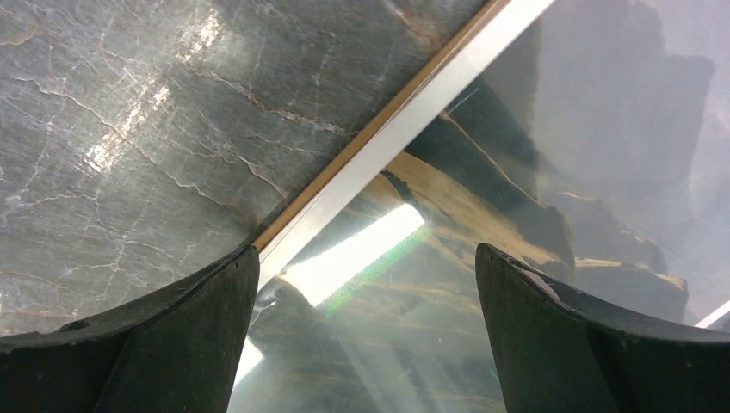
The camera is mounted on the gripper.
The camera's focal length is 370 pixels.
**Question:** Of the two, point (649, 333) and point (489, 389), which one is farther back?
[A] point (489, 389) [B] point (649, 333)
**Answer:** [A]

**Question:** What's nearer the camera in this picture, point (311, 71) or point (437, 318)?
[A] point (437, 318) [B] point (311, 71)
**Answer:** [B]

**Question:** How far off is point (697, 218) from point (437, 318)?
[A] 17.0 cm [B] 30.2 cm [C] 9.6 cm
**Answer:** [A]

